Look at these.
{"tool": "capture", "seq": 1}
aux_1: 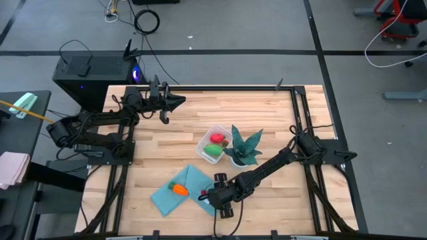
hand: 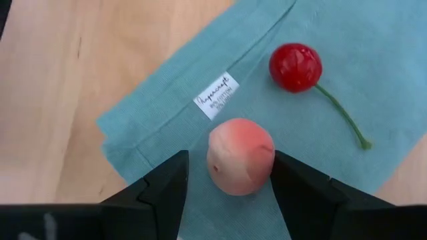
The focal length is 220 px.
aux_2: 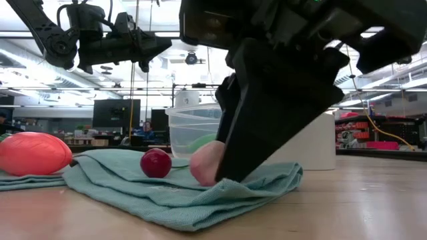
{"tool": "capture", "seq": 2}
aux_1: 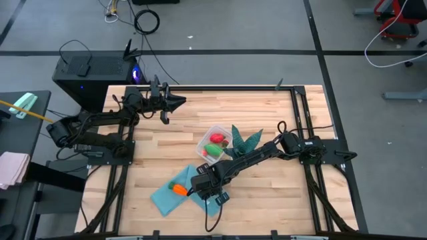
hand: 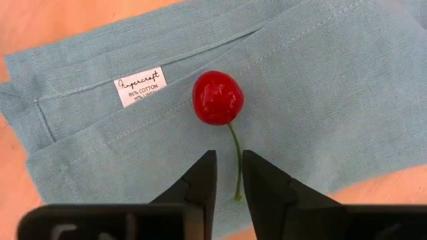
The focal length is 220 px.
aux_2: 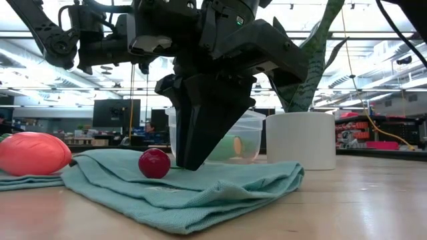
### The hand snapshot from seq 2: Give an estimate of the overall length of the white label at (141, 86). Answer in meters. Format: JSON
{"answer_m": 0.025}

